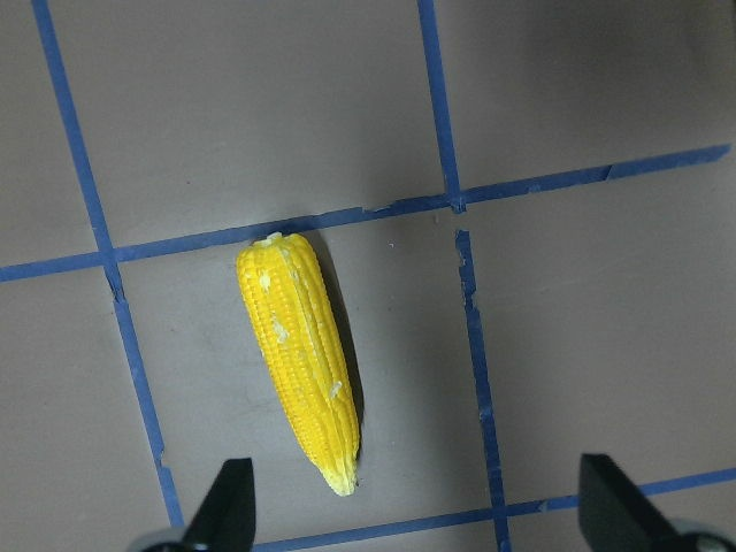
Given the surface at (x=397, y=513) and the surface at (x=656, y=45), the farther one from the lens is the surface at (x=397, y=513).
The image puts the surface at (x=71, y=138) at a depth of 349 millimetres.
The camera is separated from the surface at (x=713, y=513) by 405 millimetres.
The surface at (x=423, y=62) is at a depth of 341 millimetres.
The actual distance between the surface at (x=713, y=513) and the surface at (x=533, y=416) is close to 165 millimetres.
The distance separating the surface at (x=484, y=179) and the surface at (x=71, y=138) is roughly 273 millimetres.
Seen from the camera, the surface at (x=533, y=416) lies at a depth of 389 millimetres.
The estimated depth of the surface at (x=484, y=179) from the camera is 356 millimetres.
